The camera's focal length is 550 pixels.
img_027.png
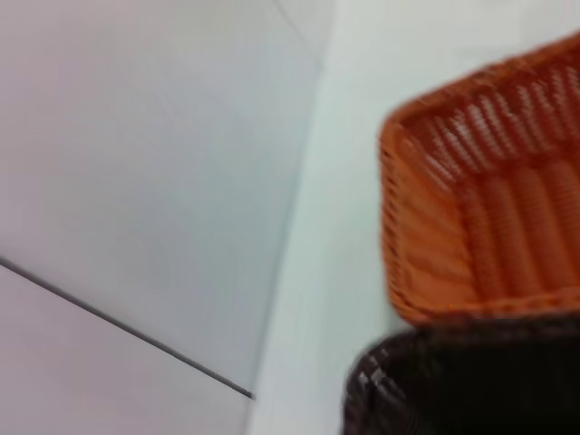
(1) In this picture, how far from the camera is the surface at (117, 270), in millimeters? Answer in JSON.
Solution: {"value_mm": 433}
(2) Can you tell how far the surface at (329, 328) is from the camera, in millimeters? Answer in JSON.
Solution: {"value_mm": 538}
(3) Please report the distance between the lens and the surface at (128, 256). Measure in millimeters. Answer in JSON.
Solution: {"value_mm": 443}
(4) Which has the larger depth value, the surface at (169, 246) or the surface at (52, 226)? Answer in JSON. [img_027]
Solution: {"value": "surface at (169, 246)"}
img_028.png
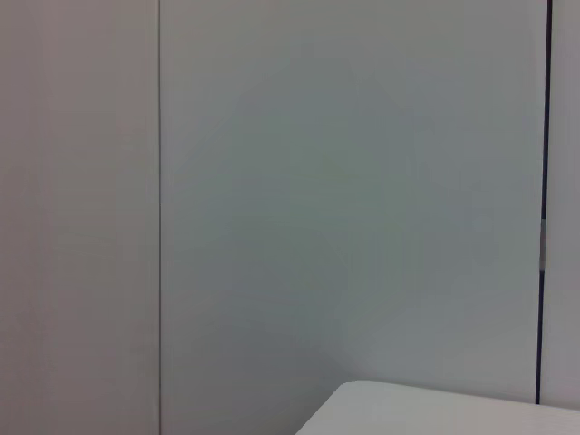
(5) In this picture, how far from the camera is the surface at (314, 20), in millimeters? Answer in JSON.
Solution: {"value_mm": 552}
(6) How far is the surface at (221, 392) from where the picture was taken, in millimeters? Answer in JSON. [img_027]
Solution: {"value_mm": 512}
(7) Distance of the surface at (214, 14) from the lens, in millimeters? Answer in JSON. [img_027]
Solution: {"value_mm": 566}
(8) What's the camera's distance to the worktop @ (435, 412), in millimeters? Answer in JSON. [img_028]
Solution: {"value_mm": 504}
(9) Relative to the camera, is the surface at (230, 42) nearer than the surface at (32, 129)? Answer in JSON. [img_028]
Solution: {"value": true}
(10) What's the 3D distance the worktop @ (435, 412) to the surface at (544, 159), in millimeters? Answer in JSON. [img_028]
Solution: {"value_mm": 247}
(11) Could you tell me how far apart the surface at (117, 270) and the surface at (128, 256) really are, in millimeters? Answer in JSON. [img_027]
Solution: {"value_mm": 15}
